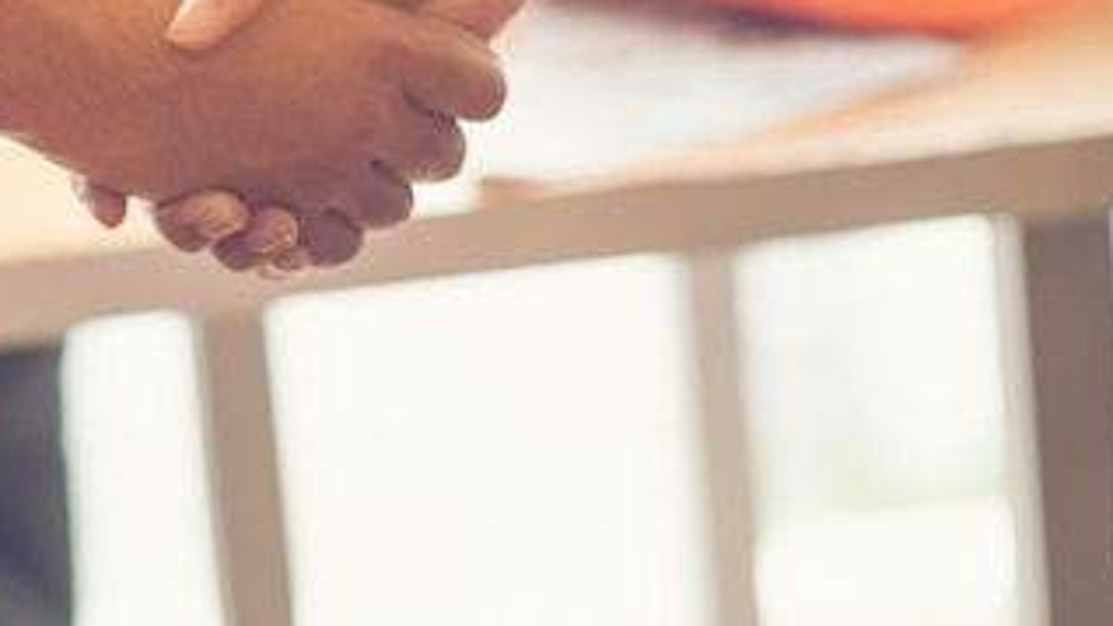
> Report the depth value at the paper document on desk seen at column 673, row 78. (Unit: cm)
143.7 cm
